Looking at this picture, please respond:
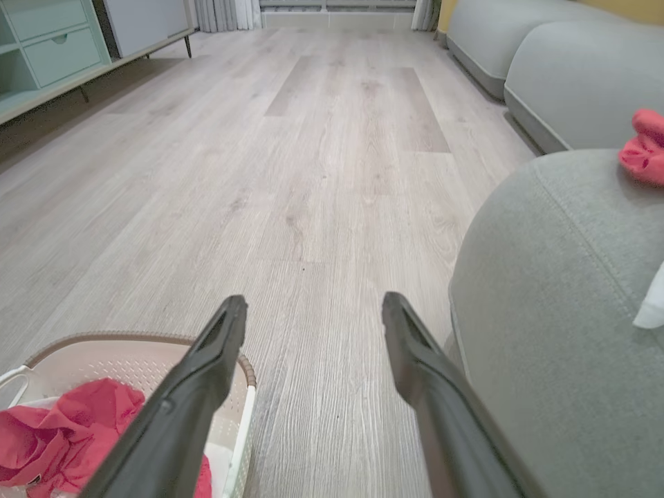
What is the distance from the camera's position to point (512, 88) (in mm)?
1411

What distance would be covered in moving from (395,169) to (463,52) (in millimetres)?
1401

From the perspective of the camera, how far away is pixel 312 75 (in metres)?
2.105

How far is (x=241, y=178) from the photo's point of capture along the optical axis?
3.574 ft

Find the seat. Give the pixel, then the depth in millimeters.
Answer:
(560, 311), 293 millimeters

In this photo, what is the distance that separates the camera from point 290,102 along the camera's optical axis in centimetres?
169.6

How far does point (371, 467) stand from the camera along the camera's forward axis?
0.472 metres

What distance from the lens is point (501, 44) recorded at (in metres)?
1.540

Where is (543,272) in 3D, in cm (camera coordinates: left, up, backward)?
(-19.1, -2.2, -32.3)

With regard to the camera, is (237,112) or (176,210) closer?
(176,210)

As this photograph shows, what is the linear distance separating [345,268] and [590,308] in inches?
20.96

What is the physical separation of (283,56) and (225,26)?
4.746 feet

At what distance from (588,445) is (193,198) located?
39.25 inches

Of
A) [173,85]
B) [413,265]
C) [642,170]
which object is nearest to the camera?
[642,170]

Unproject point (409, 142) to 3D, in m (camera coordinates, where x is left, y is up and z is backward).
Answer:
(-0.288, 0.395, -1.316)

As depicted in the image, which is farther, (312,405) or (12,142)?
(12,142)

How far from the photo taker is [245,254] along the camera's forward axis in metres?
0.809

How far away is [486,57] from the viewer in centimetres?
167.3
